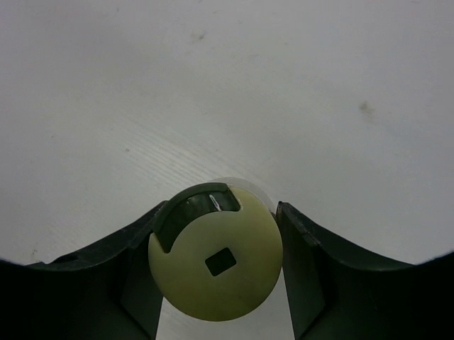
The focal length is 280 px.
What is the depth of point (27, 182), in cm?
25.6
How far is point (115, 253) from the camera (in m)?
0.08
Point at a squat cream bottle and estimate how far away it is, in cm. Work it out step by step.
Position in the image: (216, 265)
Opposite edges: (198, 184), (232, 318)
Size in the image = sqrt((232 - 198)**2 + (318 - 184)**2) = 138 px
Physical size ~ 4.6 cm
Depth = focal length * physical size / size in the image = 280 * 4.6 / 138 = 9.3 cm
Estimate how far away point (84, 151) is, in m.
0.26
